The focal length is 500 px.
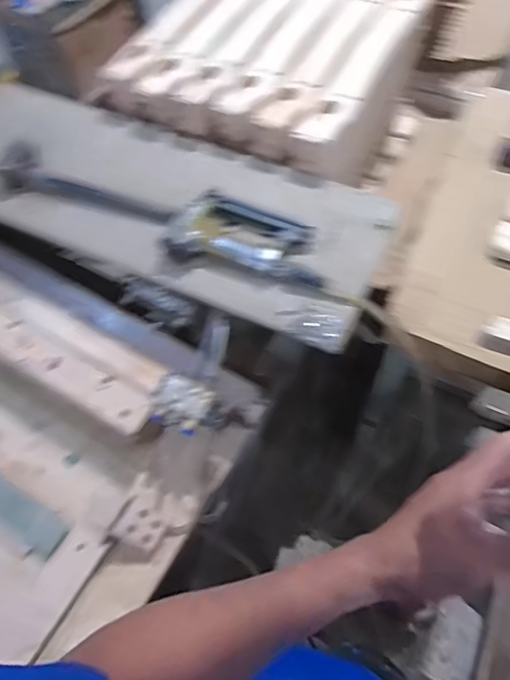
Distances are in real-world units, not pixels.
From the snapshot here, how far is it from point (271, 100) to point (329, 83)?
4.12 inches

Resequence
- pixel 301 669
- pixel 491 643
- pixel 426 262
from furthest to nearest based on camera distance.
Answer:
pixel 426 262 > pixel 491 643 > pixel 301 669

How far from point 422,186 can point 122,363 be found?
67.0 centimetres

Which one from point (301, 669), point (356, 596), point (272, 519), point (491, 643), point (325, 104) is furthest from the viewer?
point (272, 519)

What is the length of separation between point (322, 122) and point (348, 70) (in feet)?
0.46

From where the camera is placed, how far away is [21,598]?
0.66 meters

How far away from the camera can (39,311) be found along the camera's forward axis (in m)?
0.78

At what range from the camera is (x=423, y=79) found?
1.21 m

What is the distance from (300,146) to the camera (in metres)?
0.80

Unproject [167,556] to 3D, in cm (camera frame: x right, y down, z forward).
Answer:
(-11.3, 28.2, 68.4)

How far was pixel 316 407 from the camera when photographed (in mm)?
1344

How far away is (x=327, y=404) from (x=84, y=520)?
78.3 cm

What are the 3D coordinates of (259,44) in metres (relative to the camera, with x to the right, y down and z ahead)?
(0.008, -0.536, 0.877)

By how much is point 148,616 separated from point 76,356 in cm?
42.5

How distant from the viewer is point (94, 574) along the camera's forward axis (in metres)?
0.67

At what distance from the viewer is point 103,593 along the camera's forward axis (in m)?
0.66

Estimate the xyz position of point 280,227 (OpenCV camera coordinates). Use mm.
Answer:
(38, -172, 748)

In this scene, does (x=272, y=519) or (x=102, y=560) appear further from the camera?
(x=272, y=519)

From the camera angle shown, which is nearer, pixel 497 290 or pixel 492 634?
pixel 492 634

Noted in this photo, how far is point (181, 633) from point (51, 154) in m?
0.77

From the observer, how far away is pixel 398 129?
111.8 cm

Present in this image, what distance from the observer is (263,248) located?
0.72m

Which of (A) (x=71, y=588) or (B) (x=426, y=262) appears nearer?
(A) (x=71, y=588)
